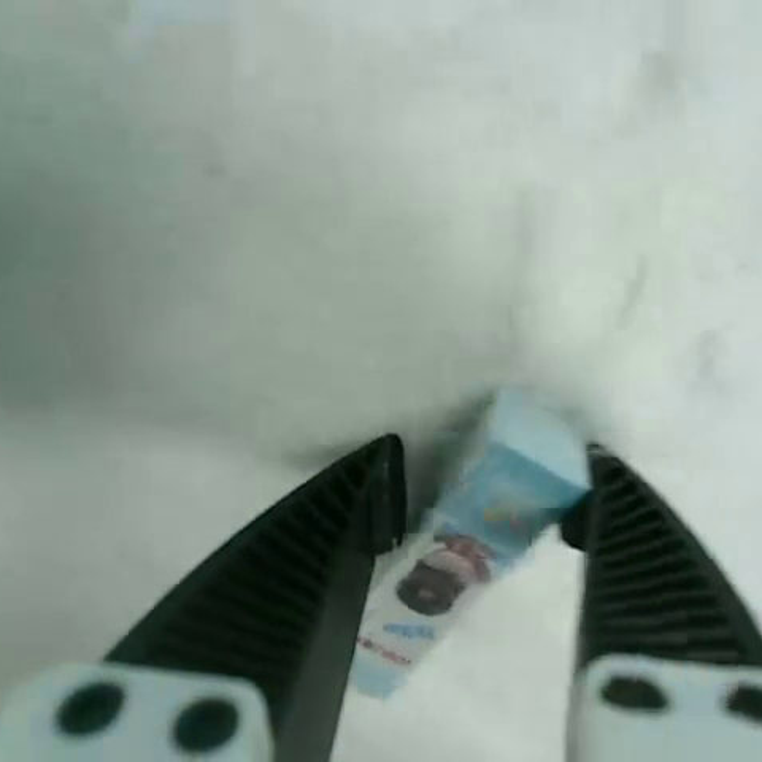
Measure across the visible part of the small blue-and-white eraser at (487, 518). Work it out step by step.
Actual size ≈ 7.1 cm
Edges: (365, 693), (560, 415)
Apparent size = sqrt((560 - 365)^2 + (693 - 415)^2) = 340 px
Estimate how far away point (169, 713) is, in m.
0.075
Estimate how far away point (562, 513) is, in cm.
12.6
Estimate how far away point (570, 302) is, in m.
0.137
